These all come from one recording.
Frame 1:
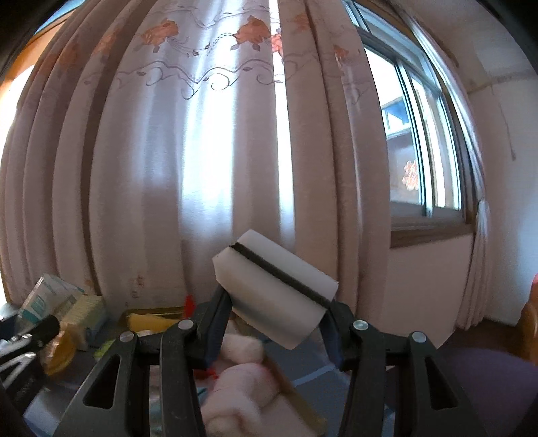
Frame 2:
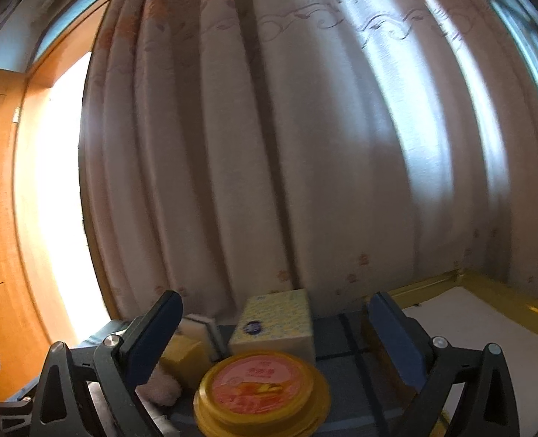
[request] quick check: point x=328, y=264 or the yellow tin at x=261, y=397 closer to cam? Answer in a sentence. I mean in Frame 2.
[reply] Out of point x=328, y=264 and the yellow tin at x=261, y=397, closest to the camera is the yellow tin at x=261, y=397.
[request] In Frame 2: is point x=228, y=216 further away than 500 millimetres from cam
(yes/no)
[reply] no
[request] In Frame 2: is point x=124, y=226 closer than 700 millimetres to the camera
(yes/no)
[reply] yes
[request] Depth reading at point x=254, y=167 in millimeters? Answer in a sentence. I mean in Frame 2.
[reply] Point x=254, y=167 has a depth from the camera of 311 millimetres.
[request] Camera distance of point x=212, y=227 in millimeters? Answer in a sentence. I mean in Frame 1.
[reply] The z-distance from the camera to point x=212, y=227 is 370 millimetres.
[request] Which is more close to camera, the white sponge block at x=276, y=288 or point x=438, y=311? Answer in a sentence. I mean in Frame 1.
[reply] Comparing how far the white sponge block at x=276, y=288 and point x=438, y=311 are from the camera, the nearer is the white sponge block at x=276, y=288.
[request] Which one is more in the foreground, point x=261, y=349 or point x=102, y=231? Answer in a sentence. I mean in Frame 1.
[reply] Looking at point x=261, y=349 and point x=102, y=231, the camera sits closer to point x=261, y=349.
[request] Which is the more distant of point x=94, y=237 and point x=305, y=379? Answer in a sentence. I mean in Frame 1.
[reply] As for point x=94, y=237 and point x=305, y=379, the farther away is point x=94, y=237.
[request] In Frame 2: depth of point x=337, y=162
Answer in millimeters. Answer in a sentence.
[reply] The distance between the camera and point x=337, y=162 comes out to 302 millimetres.
